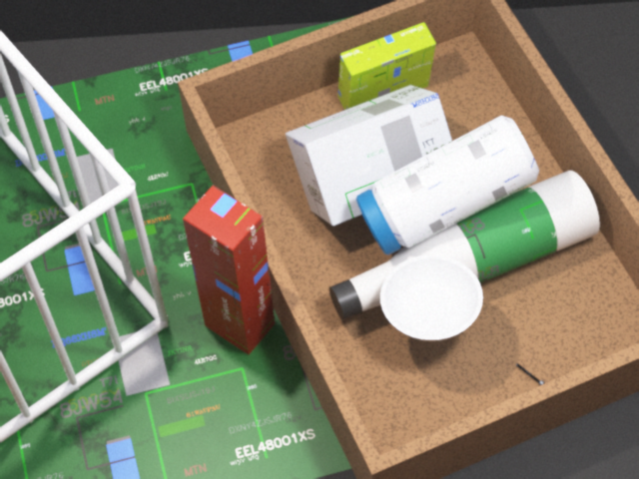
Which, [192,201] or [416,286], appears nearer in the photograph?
[416,286]

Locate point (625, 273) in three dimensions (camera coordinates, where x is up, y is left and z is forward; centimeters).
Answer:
(-3.0, -26.2, 125.1)

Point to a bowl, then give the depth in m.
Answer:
(431, 297), 1.193 m

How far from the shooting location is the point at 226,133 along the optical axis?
4.381 ft

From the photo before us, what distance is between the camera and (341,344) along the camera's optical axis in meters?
1.22

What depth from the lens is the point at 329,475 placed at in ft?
3.84

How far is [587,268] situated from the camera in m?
1.25

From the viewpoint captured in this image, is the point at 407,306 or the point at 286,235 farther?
the point at 286,235

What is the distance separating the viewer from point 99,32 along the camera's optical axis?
255.2 centimetres

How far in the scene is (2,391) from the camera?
121.4cm

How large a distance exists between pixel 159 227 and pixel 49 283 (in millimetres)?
108

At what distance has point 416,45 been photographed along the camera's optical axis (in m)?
1.29

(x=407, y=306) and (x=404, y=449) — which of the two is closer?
(x=404, y=449)

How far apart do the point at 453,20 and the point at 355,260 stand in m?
0.26

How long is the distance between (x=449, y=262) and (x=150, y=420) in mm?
277

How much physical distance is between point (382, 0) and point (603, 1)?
1.268ft

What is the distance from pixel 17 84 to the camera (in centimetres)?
137.3

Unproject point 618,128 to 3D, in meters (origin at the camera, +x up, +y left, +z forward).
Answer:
(0.101, -0.273, 1.331)
